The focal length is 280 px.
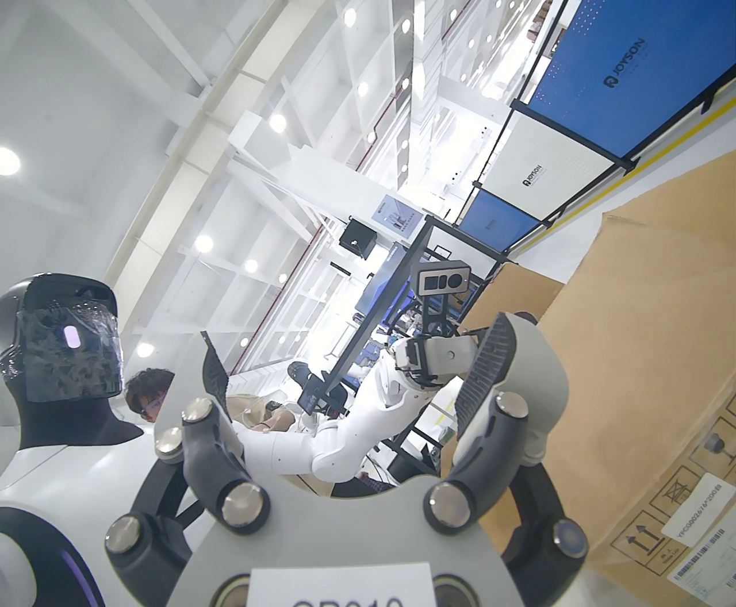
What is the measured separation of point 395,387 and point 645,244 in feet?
1.17

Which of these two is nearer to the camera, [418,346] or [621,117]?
[418,346]

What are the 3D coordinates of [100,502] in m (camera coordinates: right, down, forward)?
(-0.301, 0.228, 0.314)

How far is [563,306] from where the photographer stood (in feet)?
1.32

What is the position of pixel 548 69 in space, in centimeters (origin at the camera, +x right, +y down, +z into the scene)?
(140.1, -173.5, 183.1)

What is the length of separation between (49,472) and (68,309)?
23.6 cm

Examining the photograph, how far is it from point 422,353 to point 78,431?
1.586 ft

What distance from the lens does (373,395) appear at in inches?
18.74

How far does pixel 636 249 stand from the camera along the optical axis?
298mm

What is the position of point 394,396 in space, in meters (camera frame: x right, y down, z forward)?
(0.058, 0.141, 0.433)

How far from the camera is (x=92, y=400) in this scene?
41.2 cm

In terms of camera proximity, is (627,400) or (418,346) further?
(418,346)

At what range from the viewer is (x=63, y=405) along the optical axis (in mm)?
380

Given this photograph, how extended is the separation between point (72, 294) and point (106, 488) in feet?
1.00

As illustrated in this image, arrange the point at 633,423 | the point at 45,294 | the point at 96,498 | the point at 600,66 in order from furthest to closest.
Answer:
the point at 600,66
the point at 45,294
the point at 96,498
the point at 633,423

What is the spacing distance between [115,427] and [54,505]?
0.14m

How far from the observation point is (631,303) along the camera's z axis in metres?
0.27

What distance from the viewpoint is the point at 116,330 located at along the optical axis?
48.8 centimetres

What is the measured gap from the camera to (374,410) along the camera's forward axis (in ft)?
1.53

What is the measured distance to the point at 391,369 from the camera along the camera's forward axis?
43.4cm

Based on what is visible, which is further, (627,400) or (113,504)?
(113,504)

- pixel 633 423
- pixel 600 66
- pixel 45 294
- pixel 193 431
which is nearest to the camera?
pixel 193 431

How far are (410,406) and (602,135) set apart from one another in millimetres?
2874
